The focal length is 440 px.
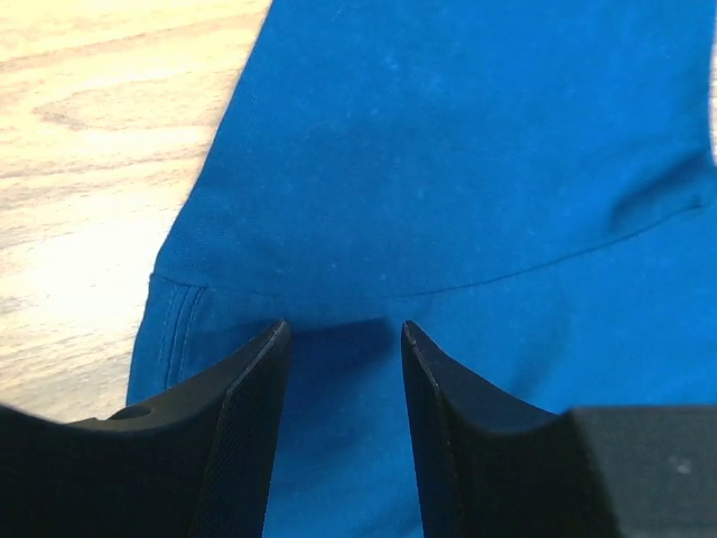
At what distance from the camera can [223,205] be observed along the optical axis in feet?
0.458

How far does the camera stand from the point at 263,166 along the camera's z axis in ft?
0.464

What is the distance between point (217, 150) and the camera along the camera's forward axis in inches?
5.46

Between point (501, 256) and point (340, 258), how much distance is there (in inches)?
2.48

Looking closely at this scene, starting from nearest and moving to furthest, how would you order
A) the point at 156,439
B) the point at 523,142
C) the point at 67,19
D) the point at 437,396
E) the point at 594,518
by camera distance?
the point at 594,518 → the point at 156,439 → the point at 437,396 → the point at 67,19 → the point at 523,142

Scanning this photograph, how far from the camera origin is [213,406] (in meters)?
0.076

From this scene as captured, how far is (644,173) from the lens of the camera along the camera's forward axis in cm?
17.8

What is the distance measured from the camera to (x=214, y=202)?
5.48 inches

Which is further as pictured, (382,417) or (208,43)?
(382,417)

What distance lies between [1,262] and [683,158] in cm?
25.3

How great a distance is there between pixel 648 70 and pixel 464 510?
187mm

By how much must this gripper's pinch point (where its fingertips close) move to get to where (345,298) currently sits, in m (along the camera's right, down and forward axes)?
(0.001, -0.010, 0.004)

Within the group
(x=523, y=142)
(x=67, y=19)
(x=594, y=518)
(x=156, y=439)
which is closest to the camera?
(x=594, y=518)

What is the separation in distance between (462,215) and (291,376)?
0.275 feet

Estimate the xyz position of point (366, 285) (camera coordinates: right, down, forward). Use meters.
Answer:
(0.002, 0.004, 0.154)

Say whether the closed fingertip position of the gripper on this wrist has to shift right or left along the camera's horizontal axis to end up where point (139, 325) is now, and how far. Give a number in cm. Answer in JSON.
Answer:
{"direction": "left", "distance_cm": 6.6}

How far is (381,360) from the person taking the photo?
0.159 meters

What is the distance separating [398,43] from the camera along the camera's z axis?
5.75 inches

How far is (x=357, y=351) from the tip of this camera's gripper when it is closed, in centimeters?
1.2

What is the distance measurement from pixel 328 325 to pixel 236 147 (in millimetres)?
66

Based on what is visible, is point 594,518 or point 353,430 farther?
point 353,430

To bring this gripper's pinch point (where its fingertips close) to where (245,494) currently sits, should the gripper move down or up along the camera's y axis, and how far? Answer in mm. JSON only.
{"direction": "down", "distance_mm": 26}

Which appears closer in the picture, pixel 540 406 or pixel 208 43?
pixel 208 43

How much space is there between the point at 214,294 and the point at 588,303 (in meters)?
0.148

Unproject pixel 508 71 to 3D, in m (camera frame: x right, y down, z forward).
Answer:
(0.053, -0.073, 0.157)

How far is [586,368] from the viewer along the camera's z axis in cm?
18.5

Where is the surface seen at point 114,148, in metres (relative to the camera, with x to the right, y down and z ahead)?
(-0.076, -0.039, 0.134)
